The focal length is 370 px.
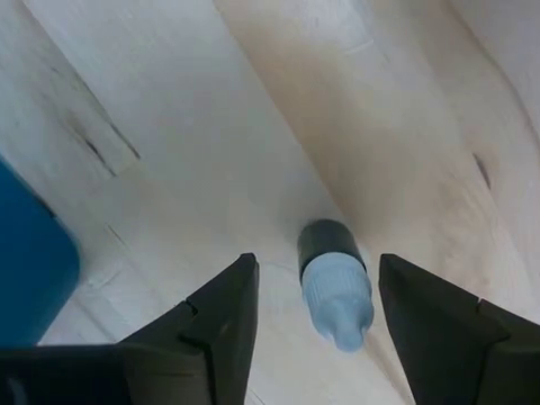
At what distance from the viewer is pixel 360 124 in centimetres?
10.7

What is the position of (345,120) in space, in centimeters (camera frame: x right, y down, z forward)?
(2.3, -2.4, 10.7)

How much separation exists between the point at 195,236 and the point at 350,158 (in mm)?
56

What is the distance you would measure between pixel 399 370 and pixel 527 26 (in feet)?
0.393

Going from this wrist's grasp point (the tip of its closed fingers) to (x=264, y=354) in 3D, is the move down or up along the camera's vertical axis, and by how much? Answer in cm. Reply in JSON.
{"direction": "down", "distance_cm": 3.7}

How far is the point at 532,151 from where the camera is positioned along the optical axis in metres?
0.107

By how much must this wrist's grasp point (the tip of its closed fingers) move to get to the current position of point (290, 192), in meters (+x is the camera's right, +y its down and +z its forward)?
(-0.008, -0.022, 0.006)

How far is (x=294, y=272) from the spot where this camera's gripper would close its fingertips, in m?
0.017

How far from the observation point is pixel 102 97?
0.108m

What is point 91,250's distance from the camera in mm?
124

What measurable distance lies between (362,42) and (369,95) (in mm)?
14

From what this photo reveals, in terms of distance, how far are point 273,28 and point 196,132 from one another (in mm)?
37

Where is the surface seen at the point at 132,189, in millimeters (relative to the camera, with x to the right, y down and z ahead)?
(-43, -4, 117)

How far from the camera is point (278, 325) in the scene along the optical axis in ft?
0.427

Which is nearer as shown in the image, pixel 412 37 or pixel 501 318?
pixel 501 318

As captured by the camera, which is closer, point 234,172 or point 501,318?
point 501,318

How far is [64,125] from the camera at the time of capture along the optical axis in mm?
111

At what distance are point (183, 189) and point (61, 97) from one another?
0.044 m

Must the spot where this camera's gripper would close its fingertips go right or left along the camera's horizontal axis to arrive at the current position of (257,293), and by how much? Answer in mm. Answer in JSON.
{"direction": "left", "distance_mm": 18}

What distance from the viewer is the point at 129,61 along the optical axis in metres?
0.105

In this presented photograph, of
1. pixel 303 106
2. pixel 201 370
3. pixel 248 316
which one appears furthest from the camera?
pixel 303 106

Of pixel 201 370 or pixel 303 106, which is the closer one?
pixel 201 370

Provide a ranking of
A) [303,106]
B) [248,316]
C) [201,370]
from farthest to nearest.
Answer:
[303,106], [248,316], [201,370]

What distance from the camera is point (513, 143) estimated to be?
0.351ft

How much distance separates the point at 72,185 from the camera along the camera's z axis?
11.7 cm

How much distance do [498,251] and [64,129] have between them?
14.3 centimetres

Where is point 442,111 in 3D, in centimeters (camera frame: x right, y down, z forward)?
(5.1, -2.7, 10.5)
